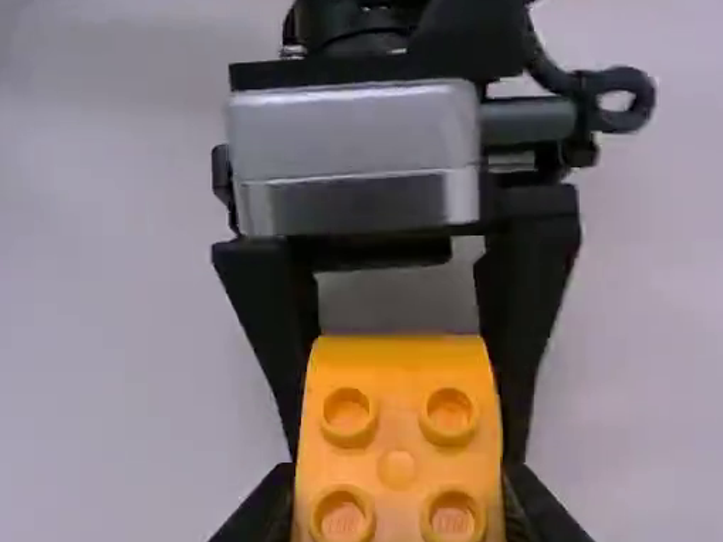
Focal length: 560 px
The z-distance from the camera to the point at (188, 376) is 209 millimetres.
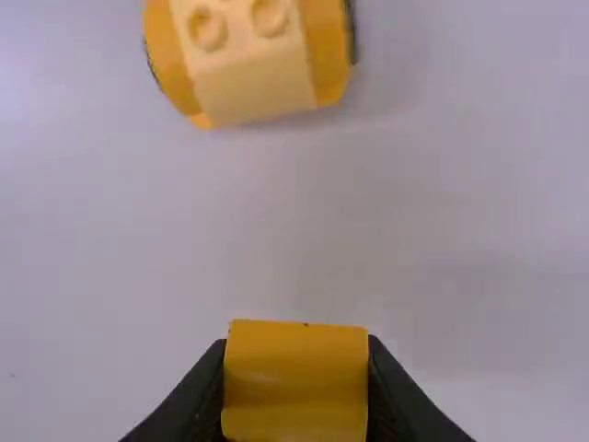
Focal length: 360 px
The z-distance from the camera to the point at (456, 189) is 129 millimetres.
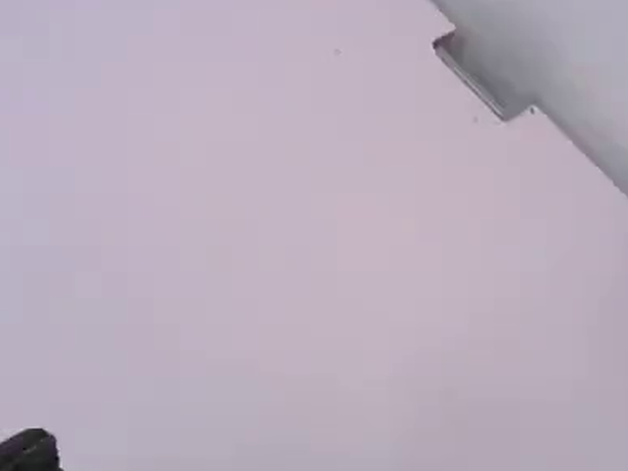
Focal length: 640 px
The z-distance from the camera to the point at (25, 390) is 224 millimetres.
